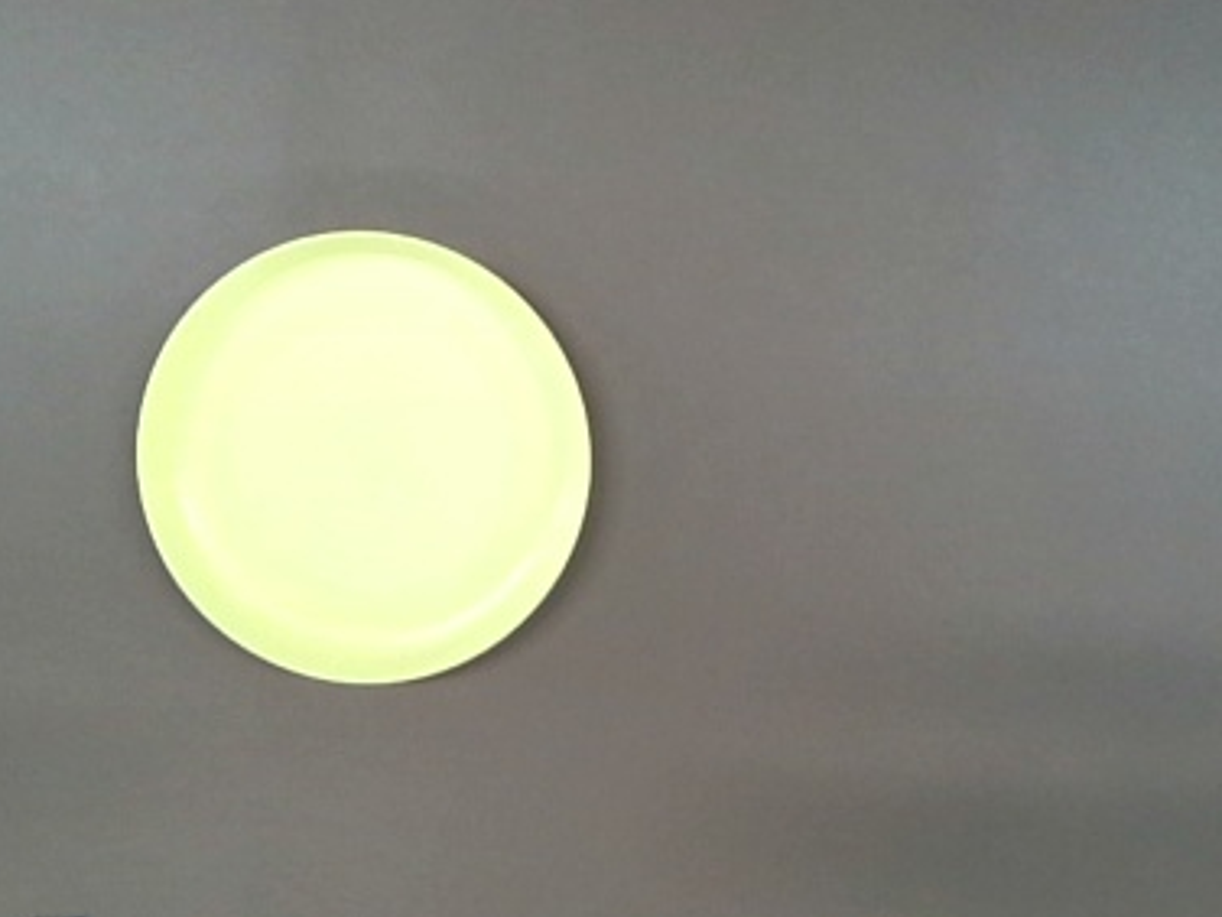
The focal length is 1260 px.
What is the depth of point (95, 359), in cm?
52.8
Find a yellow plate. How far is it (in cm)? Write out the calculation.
Position in the image: (362, 450)
Edge pixels: (138, 456), (589, 456)
Size in the image = 589 - 138 = 451 px
Actual size ≈ 18.6 cm
Distance = focal length * actual size / size in the image = 1260 * 18.6 / 451 = 52.0 cm
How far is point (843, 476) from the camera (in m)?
0.53
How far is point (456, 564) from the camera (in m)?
0.53
